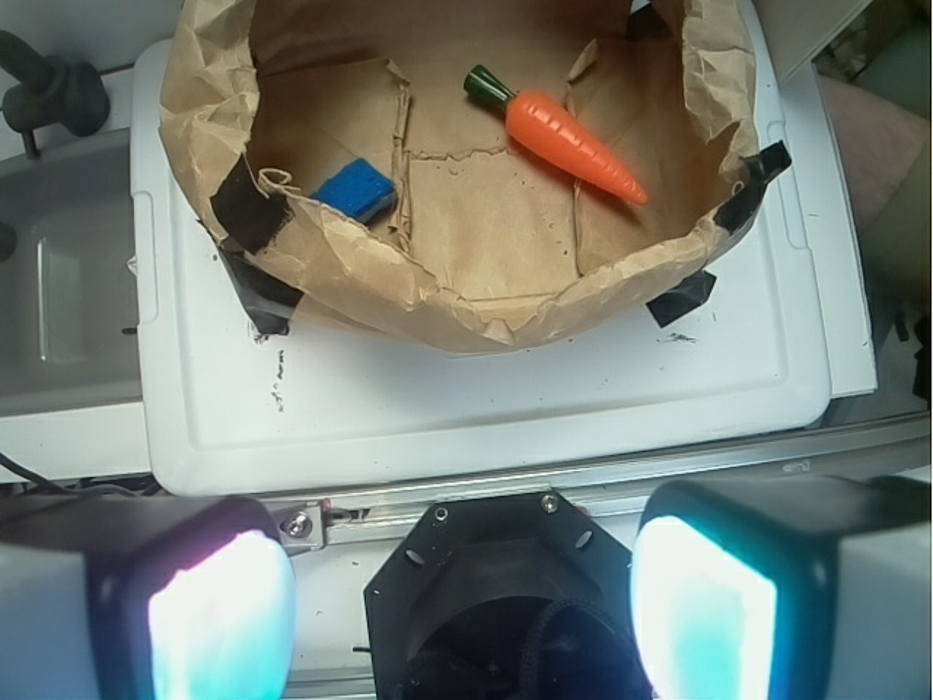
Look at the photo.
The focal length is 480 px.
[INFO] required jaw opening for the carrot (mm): 28
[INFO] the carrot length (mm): 129
